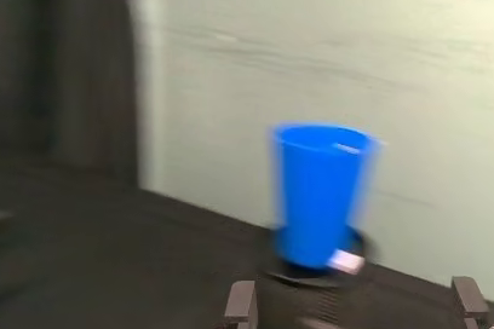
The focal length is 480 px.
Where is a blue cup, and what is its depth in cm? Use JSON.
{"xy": [322, 160], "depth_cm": 26.8}
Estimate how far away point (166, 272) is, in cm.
46.2
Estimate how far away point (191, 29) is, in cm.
92.2
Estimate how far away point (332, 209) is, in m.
0.284
